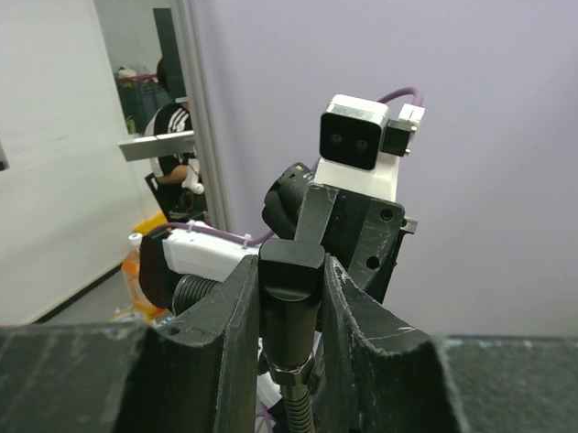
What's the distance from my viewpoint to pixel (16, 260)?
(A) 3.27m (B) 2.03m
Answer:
B
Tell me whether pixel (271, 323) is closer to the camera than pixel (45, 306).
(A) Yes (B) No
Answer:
A
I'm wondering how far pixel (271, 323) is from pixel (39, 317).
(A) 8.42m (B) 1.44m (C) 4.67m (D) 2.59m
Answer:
D
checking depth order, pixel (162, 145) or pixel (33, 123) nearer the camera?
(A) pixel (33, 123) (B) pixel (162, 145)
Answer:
B
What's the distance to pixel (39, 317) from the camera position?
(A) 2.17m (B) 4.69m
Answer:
A
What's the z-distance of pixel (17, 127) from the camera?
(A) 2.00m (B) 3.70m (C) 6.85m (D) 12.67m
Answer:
A
